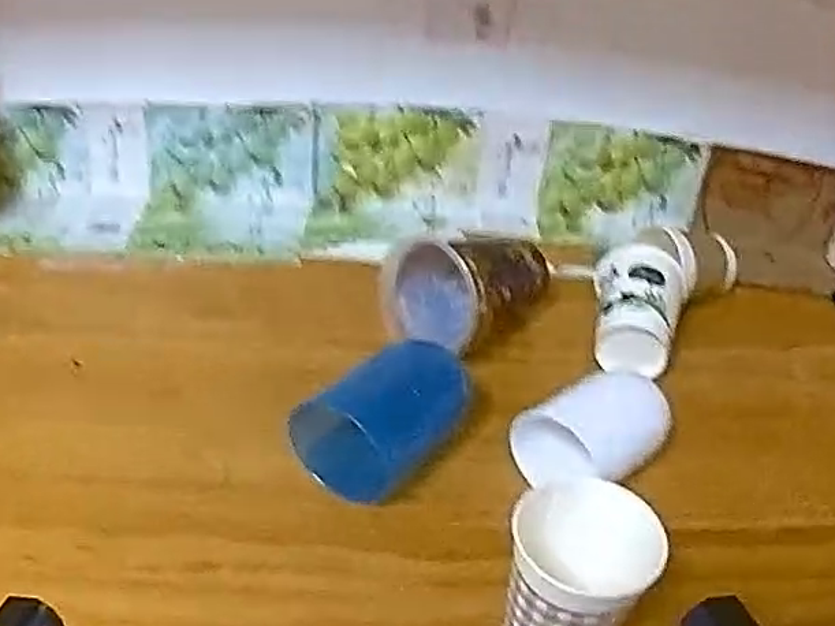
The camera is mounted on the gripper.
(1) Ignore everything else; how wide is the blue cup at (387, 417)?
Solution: ~6.8cm
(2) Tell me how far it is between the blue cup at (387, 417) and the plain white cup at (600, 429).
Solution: ~12.3cm
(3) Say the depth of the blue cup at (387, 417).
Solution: ~46.5cm
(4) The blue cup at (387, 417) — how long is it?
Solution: ~11.3cm
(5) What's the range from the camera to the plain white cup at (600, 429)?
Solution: ~46.8cm
